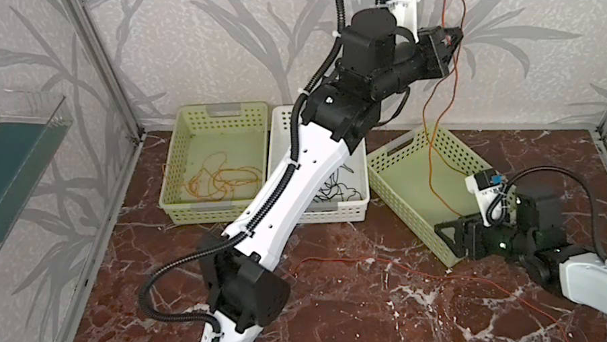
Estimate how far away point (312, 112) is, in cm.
62.4
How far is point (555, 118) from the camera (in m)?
1.28
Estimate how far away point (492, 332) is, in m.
0.91
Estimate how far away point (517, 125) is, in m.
1.28
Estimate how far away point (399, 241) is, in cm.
103.5
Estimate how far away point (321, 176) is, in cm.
61.1
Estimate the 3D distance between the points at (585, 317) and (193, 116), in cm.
94.4
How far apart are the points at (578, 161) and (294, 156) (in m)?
0.84
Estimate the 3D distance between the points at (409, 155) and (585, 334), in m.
0.51
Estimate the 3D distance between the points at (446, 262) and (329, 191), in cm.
29.9
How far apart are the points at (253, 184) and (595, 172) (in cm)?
79.4
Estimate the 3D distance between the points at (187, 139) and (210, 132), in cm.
5.5
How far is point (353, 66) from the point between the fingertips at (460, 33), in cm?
22.8
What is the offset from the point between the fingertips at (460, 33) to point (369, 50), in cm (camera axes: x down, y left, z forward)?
6.6, 14.6, -16.3
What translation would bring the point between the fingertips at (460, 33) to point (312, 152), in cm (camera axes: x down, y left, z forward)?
18.7, 21.4, -15.2
